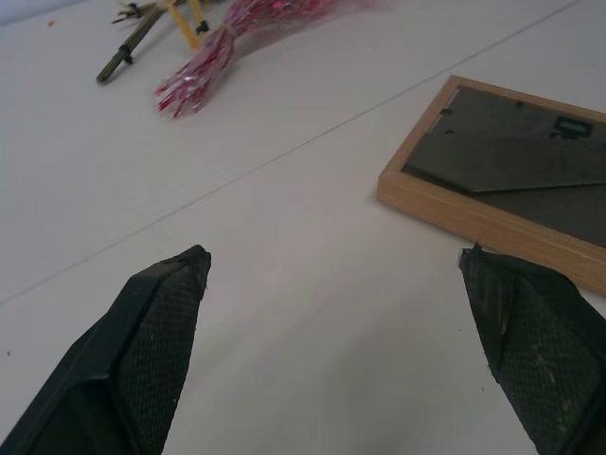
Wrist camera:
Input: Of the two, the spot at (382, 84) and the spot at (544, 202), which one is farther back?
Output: The spot at (382, 84).
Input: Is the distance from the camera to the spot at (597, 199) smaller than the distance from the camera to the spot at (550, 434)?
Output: No.
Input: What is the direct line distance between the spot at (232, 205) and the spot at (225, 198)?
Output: Roughly 0.8 cm.
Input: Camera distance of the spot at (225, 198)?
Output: Roughly 25.7 cm.
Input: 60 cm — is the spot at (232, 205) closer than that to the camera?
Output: Yes.
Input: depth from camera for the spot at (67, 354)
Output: Roughly 6.2 cm.
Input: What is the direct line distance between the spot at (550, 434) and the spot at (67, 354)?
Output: Roughly 8.5 cm.
